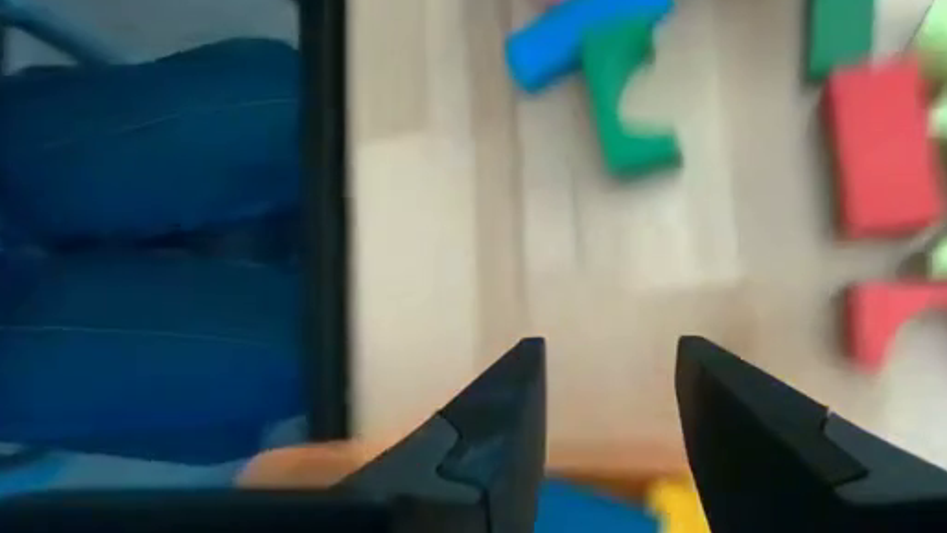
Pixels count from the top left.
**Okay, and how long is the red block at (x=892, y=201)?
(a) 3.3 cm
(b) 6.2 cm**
(b)

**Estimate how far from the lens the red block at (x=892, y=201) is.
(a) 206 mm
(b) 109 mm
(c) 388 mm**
(a)

